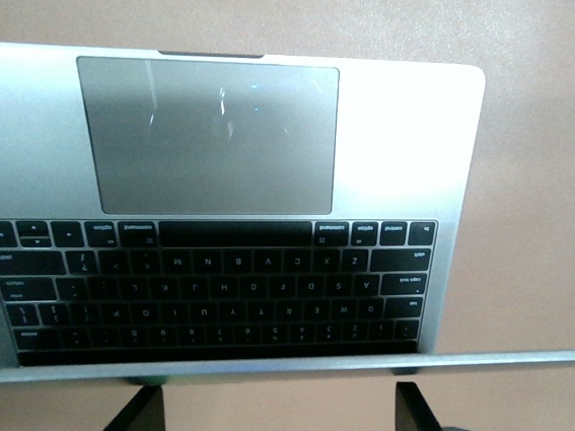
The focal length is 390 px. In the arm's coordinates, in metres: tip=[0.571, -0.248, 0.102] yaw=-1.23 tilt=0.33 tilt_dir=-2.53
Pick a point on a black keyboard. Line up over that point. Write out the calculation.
Black keyboard: pixel (213, 284)
Going straight down, the gripper lands at: (280, 366)
Offset right in the picture ≈ -0.040 m
Offset up in the picture ≈ 0.000 m
Picture right, in the arm's axes = (cos(yaw), sin(yaw)) = (cos(-1.23), sin(-1.23)) = (0.334, -0.942)
Picture up, in the arm's axes = (-sin(yaw), cos(yaw)) = (0.942, 0.334)
Move = offset right * picture right + offset up * picture up = -0.040 * (0.334, -0.942) + 0.000 * (0.942, 0.334) = (-0.013, 0.038) m
Goal = tip + move = (0.571, -0.248) + (-0.013, 0.038) = (0.558, -0.210) m
Distance to move = sqrt((-0.013)^2 + 0.038^2) = 0.040 m
Already lined up (within 0.02 m)? 0.040 >= 0.02, so no
